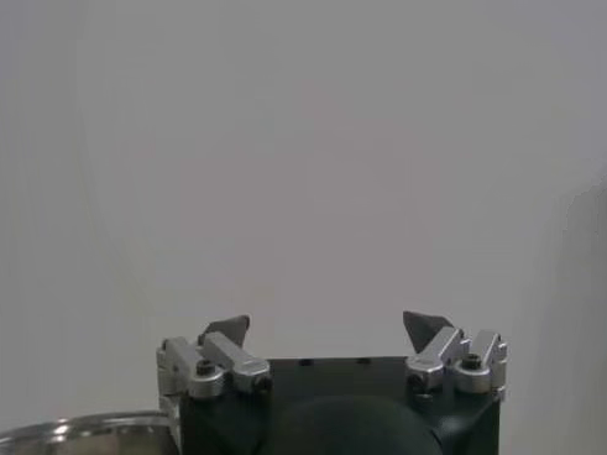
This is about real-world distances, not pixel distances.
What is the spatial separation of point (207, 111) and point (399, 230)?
1.187ft

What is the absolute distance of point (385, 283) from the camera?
2.062ft

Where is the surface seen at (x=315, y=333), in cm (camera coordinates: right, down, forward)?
(1.9, 16.0, 61.6)

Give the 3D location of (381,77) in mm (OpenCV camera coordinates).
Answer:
(130, -249, 677)

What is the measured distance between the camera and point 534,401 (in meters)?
0.602

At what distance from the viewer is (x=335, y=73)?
67.6 cm

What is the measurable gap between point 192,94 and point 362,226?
0.346 m

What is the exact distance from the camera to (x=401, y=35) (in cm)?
68.7

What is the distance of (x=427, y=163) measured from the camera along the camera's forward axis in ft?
2.162

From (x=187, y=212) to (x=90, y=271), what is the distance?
6.70 inches

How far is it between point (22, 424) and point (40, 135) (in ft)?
1.431

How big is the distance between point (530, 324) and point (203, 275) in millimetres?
516

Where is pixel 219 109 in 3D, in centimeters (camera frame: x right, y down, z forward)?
(-13.5, -18.9, 66.2)

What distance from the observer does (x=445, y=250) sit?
639 millimetres

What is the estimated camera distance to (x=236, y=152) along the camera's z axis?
2.144 feet

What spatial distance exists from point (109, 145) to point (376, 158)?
0.425 meters

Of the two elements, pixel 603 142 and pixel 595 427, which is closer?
pixel 595 427

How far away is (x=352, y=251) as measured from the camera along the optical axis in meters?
0.635

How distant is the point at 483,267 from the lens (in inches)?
25.03
